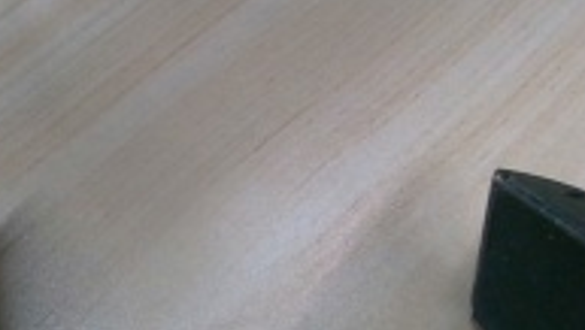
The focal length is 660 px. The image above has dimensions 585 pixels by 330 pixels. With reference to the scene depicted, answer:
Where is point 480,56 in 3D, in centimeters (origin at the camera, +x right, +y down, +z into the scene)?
(3.5, -2.1, 13.7)

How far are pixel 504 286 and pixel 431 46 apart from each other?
59 millimetres

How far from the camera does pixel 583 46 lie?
0.467 ft

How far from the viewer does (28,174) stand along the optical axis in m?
0.107

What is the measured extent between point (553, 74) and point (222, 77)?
63mm

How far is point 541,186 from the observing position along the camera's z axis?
0.090 meters

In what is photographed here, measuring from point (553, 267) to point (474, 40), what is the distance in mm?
68

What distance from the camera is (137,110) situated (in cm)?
11.7

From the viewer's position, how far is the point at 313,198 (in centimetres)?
11.5

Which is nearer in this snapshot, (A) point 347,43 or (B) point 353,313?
(B) point 353,313

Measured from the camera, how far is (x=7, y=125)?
111 millimetres

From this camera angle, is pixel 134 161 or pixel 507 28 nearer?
pixel 134 161

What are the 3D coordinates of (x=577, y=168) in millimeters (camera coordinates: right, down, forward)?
(49, 1, 127)

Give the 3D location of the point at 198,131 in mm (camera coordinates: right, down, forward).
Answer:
(-17, -6, 118)

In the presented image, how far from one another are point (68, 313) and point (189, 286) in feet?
0.064

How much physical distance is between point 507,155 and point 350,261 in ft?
0.120

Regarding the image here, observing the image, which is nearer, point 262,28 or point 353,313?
point 353,313

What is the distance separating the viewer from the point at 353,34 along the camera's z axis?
5.29 inches

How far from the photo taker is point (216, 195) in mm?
112

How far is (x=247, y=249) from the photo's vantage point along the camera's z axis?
0.355ft
